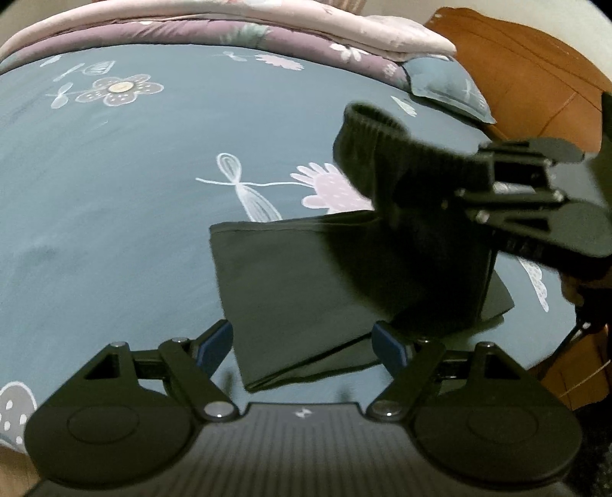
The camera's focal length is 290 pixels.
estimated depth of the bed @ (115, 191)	25.4 centimetres
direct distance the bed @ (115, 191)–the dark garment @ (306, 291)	22.8 centimetres
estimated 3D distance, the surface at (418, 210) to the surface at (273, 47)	90.4 centimetres
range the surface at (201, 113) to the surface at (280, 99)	18.5 centimetres
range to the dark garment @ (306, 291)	24.6 centimetres
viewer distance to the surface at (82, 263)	19.8 centimetres
